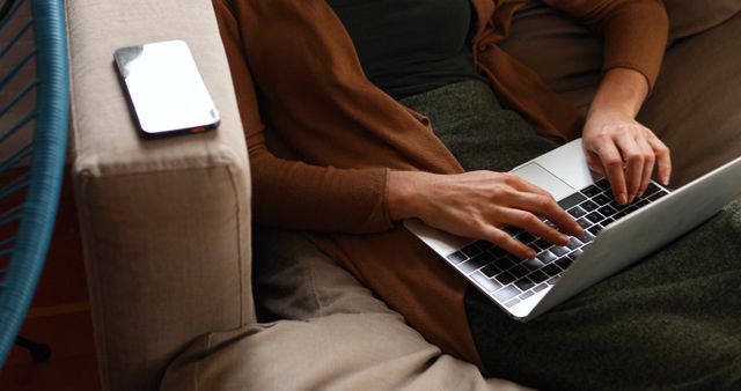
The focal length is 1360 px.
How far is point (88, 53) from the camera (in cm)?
126.7
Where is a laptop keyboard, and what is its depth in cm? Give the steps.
Position in the image: (550, 256)
Edge pixels: (478, 283), (657, 186)
Span in the image = √((657 − 478)² + (283 − 186)²) = 204 px
Physical span ≈ 20.9 cm
Depth = focal length × physical span ÷ span in the image = 1360 × 20.9 ÷ 204 = 139.3 cm
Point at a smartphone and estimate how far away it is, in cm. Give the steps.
Position in the image: (166, 89)
Edge pixels: (130, 46), (202, 131)
Span in the image = √((202 − 130)² + (131 − 46)²) = 111 px
Physical span ≈ 10.1 cm
Depth = focal length × physical span ÷ span in the image = 1360 × 10.1 ÷ 111 = 123.7 cm
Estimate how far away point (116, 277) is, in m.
1.225
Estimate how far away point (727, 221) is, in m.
1.393
